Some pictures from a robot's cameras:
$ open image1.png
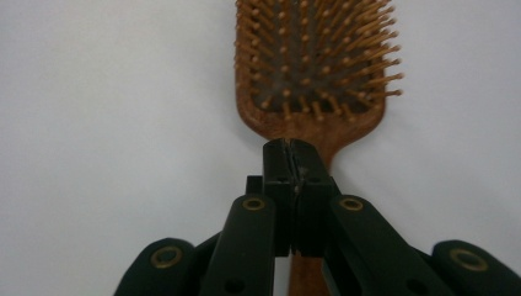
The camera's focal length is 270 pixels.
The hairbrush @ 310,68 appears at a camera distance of 4.6 inches.
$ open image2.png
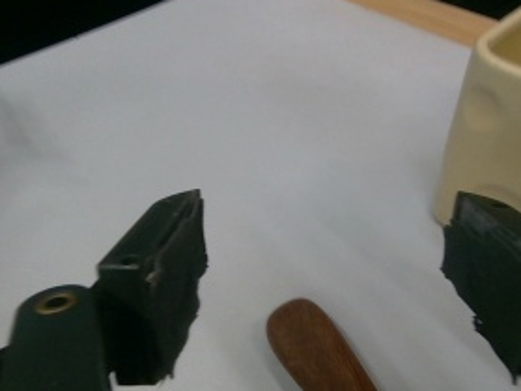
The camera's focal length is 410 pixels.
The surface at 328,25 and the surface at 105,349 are 15.8 inches apart.
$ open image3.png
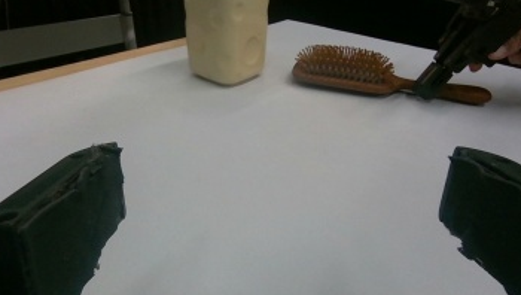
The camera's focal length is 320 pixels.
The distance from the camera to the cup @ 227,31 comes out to 14.2 inches.
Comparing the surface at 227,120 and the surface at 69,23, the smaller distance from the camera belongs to the surface at 227,120.
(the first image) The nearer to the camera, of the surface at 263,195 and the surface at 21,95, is the surface at 263,195.
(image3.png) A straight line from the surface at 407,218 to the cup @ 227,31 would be 10.4 inches long.
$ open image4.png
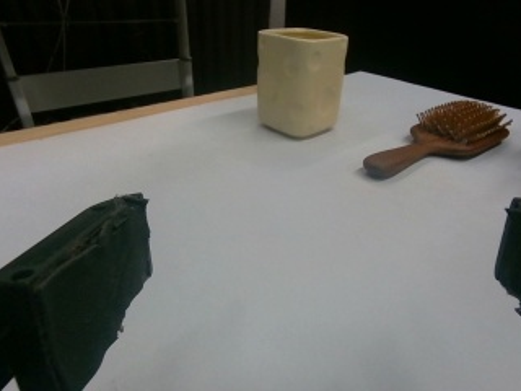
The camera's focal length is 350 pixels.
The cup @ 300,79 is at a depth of 14.7 inches.
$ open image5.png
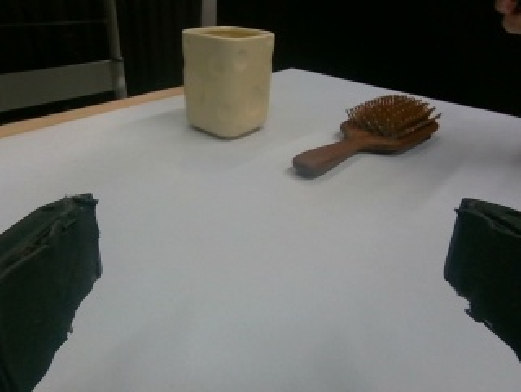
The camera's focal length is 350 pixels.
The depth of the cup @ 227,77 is 14.4 inches.
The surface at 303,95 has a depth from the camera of 23.1 inches.
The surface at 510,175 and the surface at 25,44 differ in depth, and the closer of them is the surface at 510,175.
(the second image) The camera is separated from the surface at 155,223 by 3.3 inches.
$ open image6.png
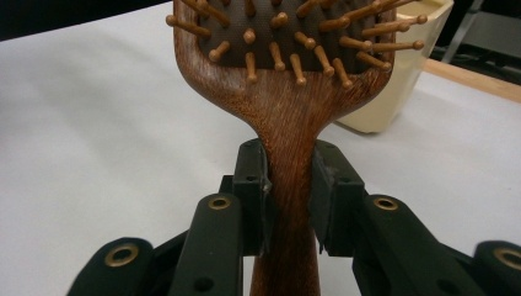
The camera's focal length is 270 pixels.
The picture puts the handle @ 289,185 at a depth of 3.4 inches.
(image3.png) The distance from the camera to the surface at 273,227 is 8.5 inches.
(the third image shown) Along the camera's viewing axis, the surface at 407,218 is 9.1 inches out.
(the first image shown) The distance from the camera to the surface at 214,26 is 6.4 inches.
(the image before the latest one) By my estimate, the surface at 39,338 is 2.6 inches from the camera.
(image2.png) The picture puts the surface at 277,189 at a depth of 10.5 inches.
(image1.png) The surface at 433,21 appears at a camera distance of 6.7 inches.
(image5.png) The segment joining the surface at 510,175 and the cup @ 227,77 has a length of 12.3 inches.
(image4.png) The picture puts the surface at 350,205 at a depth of 11.7 inches.
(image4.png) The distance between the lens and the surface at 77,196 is 11.9 inches.
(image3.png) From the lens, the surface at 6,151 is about 10.6 inches away.
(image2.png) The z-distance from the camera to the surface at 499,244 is 3.0 inches.
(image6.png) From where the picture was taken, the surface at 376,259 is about 2.5 inches away.
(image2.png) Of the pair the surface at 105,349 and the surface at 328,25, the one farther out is the surface at 328,25.
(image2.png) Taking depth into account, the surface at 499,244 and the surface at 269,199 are 7.4 inches apart.
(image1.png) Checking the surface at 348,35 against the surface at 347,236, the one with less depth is the surface at 347,236.
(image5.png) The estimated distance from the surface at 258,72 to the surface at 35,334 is 14.5 inches.
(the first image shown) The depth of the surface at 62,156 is 5.7 inches.
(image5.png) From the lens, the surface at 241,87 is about 14.9 inches away.
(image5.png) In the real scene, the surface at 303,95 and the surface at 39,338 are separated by 22.3 inches, point to point.
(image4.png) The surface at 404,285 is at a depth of 8.6 inches.
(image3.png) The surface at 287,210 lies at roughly 9.0 inches from the camera.
